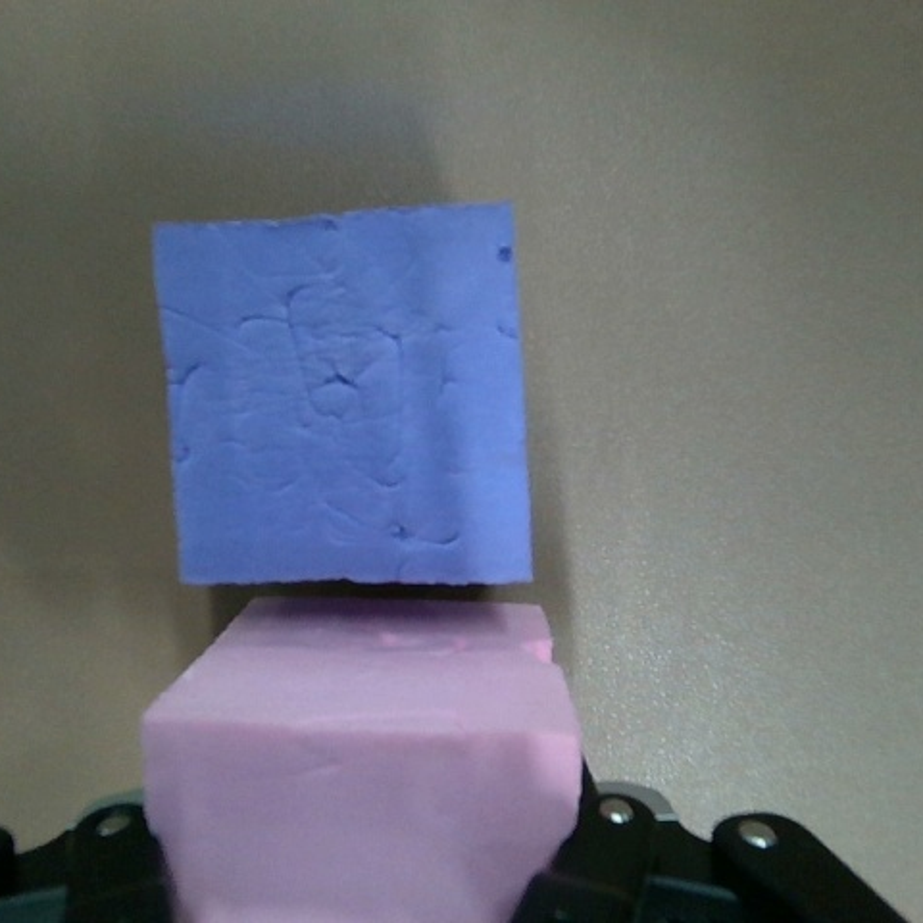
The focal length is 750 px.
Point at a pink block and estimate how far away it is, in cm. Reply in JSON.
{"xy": [360, 760], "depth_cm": 10.3}
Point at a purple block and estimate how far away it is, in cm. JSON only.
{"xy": [343, 350], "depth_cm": 12.1}
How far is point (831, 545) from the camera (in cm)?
18.0
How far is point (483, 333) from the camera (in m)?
0.121
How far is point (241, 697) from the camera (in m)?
0.110
